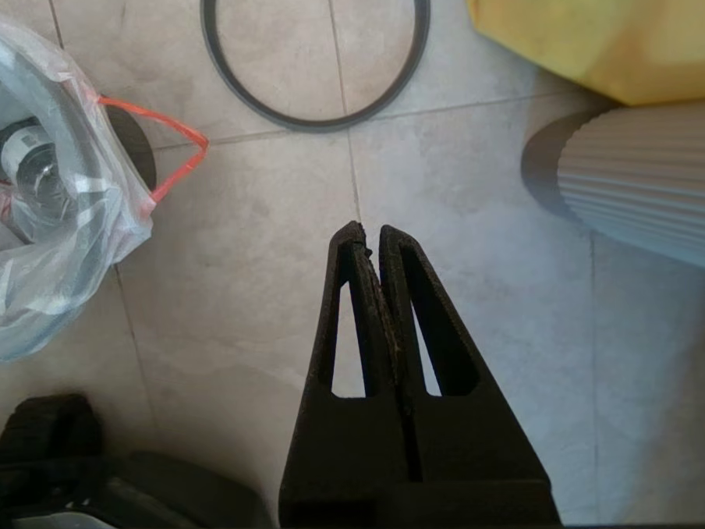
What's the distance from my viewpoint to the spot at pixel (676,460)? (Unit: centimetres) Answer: About 77.4 centimetres.
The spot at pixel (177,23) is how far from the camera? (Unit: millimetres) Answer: About 550 millimetres from the camera.
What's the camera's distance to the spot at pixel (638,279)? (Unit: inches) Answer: 27.5 inches, roughly.
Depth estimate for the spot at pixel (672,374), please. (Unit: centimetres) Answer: It's about 74.0 centimetres away.
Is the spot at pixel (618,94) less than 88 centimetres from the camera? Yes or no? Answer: Yes
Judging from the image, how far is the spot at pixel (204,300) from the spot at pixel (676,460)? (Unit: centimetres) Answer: About 73.7 centimetres apart.
